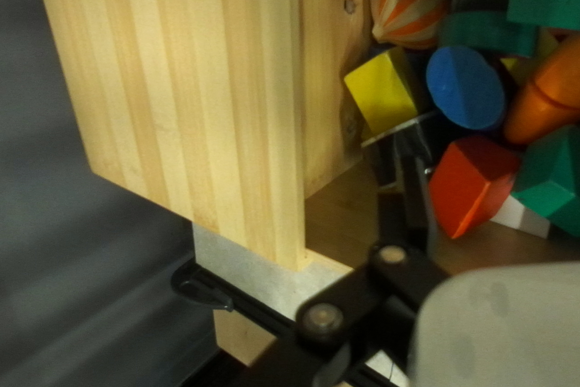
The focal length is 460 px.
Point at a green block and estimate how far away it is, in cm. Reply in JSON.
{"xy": [477, 28], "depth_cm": 20.7}
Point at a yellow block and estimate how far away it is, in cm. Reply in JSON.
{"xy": [383, 83], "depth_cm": 24.3}
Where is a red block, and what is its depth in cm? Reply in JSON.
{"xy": [472, 182], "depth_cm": 21.0}
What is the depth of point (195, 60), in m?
0.223
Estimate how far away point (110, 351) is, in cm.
68.6
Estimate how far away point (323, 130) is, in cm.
24.5
